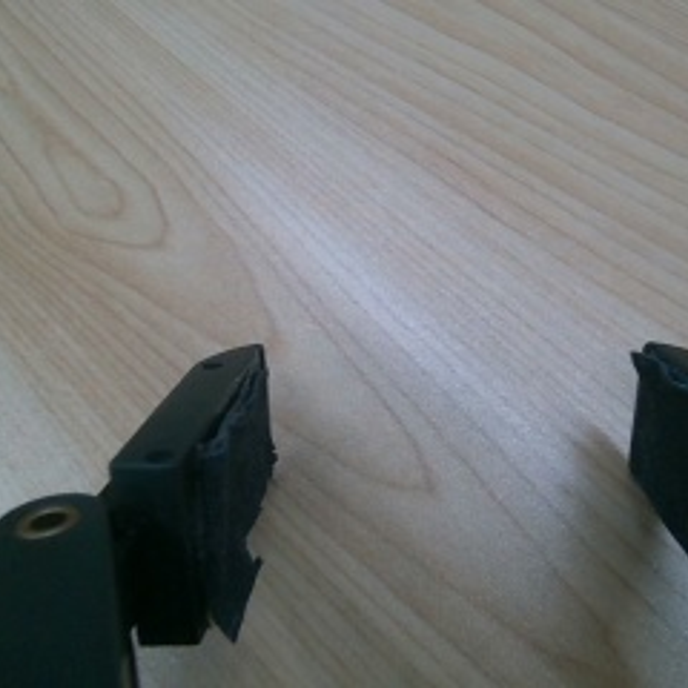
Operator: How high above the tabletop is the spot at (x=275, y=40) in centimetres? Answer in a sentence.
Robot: Its height is 0.0 centimeters.
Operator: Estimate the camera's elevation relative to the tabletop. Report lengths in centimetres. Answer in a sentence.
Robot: It's 10.5 centimeters up.
